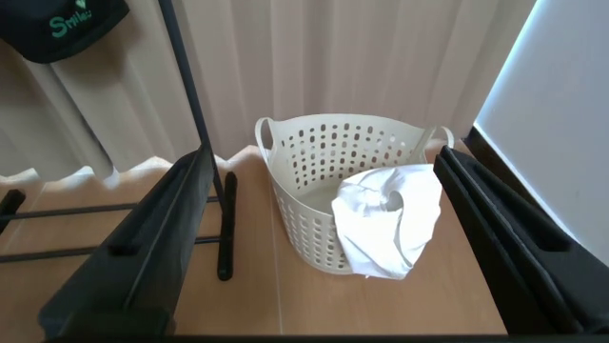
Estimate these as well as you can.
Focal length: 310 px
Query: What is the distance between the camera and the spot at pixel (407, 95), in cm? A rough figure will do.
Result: 112 cm
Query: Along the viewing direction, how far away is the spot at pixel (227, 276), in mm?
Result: 887 mm
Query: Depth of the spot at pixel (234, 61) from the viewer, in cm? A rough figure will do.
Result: 96 cm
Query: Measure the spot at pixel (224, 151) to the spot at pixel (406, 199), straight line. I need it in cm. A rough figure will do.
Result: 73 cm
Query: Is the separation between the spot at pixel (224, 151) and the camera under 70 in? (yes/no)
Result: Yes
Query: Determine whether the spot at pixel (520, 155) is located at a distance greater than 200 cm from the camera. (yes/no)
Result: No
